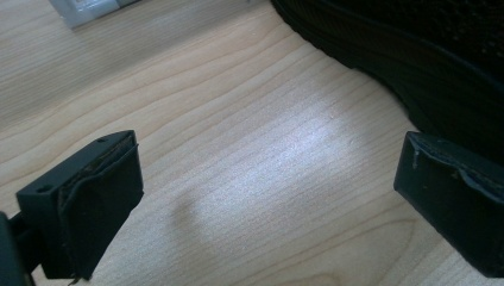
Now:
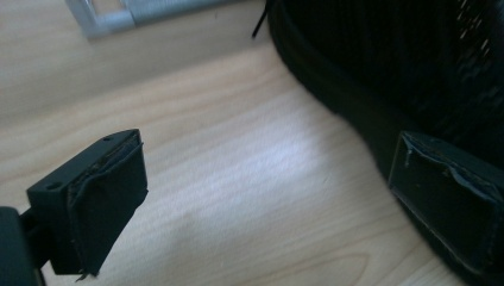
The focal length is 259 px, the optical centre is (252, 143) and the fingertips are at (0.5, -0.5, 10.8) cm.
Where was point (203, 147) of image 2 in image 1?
[207, 123]
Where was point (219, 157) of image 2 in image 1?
[225, 132]
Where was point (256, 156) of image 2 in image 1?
[266, 125]
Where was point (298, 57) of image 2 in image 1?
[301, 9]
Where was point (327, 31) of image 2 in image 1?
out of view
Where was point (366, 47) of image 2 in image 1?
out of view
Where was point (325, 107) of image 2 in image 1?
[337, 63]
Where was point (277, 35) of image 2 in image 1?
out of view
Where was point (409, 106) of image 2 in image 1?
[447, 38]
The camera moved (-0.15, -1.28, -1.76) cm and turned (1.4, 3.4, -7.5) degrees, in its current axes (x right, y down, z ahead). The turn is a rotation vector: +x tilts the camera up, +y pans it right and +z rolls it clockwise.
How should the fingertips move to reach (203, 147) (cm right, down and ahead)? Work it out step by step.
Match in image 1: (207, 123)
Lens distortion: small
Without the rotation = (207, 123) rotated by (-1.4, -3.4, 7.5) degrees = (194, 122)
Parallax in y = 122 - 147 = -25 px
Pixels from centre = 122 - 143 = -21 px
Depth = (focal length · move down - pixels from centre · move ahead) / parallax = (259 · (-1.28) - (-21) · (-1.76)) / (-25) = (-331.52 - 36.96) / (-25) = -368.48 / (-25) = 14.7 cm
Right of the camera = (x - centre x) · depth / focal length = (203 - 252) · 14.7 / 259 = -2.8 cm
Down from the camera = (y - centre y) · depth / focal length = (147 - 143) · 14.7 / 259 = 0.2 cm
From the fingertips = (right, down, depth) - fingertips = (-2.8, 0.2, 14.7) - (0.5, -0.5, 10.8) = (-3.3, 0.7, 3.9) cm
Is that point where the fingertips would close? no
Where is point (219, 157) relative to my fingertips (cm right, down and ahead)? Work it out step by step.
Match in image 1: (225, 132)
Lens distortion: small
Without the rotation = (225, 132) rotated by (-1.4, -3.4, 7.5) degrees = (211, 134)
Parallax in y = 134 - 157 = -23 px
Pixels from centre = 134 - 143 = -9 px
Depth = (focal length · move down - pixels from centre · move ahead) / parallax = (259 · (-1.28) - (-9) · (-1.76)) / (-23) = (-331.52 - 15.84) / (-23) = -347.36 / (-23) = 15.1 cm
Right of the camera = (x - centre x) · depth / focal length = (219 - 252) · 15.1 / 259 = -1.9 cm
Down from the camera = (y - centre y) · depth / focal length = (157 - 143) · 15.1 / 259 = 0.8 cm
From the fingertips = (right, down, depth) - fingertips = (-1.9, 0.8, 15.1) - (0.5, -0.5, 10.8) = (-2.4, 1.3, 4.3) cm
Is that point where the fingertips would close? no
